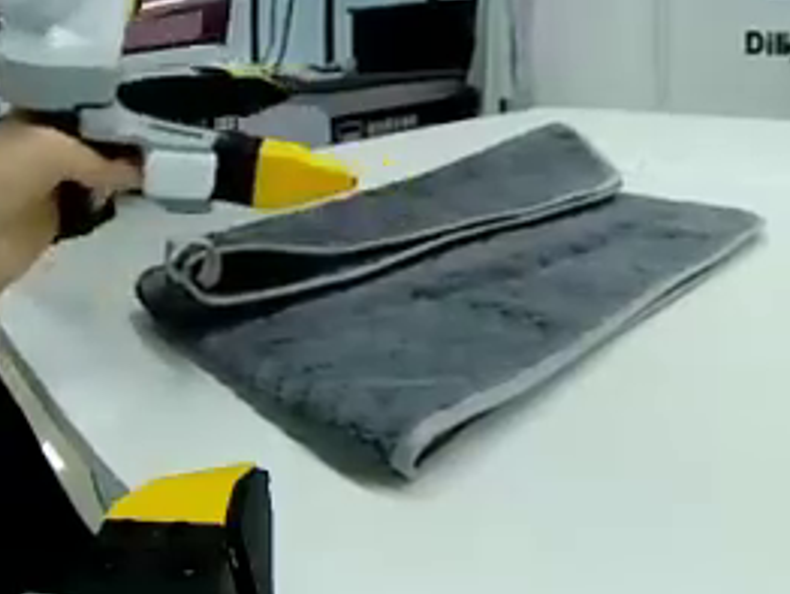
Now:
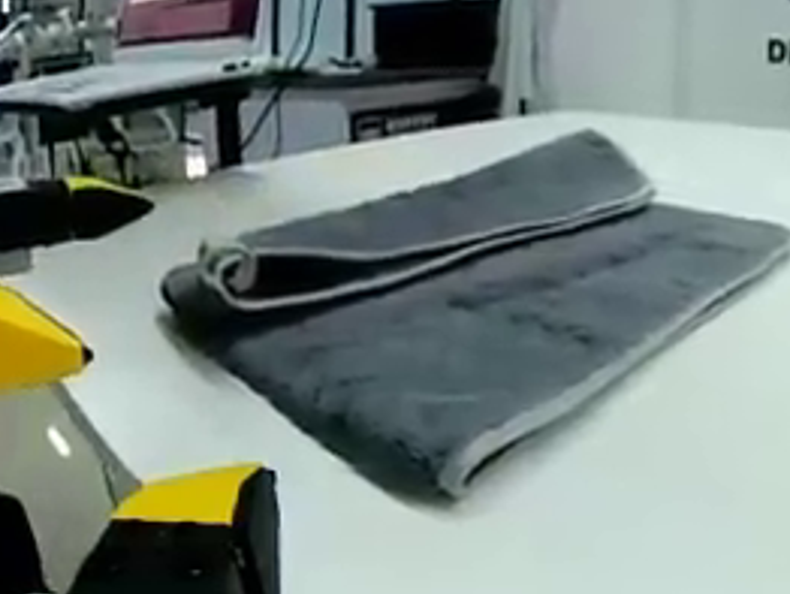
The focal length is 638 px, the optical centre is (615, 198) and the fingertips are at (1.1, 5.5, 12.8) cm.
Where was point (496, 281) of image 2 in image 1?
[458, 272]
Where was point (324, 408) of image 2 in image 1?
[286, 396]
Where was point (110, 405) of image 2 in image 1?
[86, 403]
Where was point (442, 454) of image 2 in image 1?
[393, 435]
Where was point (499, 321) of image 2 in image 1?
[459, 309]
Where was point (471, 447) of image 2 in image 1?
[421, 428]
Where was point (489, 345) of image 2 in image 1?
[449, 332]
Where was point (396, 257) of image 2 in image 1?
[359, 251]
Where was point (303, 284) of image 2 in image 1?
[269, 280]
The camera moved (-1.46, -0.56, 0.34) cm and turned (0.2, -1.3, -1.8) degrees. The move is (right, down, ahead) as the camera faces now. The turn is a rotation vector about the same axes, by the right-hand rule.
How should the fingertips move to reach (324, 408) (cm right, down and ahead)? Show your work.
In image 1: (286, 396)
Lens distortion: too large to triangulate
Estimated depth ≈ 21.2 cm
Right of the camera ≈ -11.0 cm
Down from the camera ≈ 7.9 cm
From the fingertips = (right, down, depth) − fingertips = (-11.0, 7.9, 21.2) − (1.1, 5.5, 12.8) = (-12.1, 2.4, 8.4) cm
Would closing now pinch that exact spot? no
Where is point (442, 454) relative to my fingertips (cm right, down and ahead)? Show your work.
In image 1: (393, 435)
Lens distortion: too large to triangulate
Estimated depth ≈ 18.4 cm
Right of the camera ≈ -5.4 cm
Down from the camera ≈ 8.1 cm
From the fingertips = (right, down, depth) − fingertips = (-5.4, 8.1, 18.4) − (1.1, 5.5, 12.8) = (-6.5, 2.6, 5.6) cm
Would closing now pinch that exact spot? no
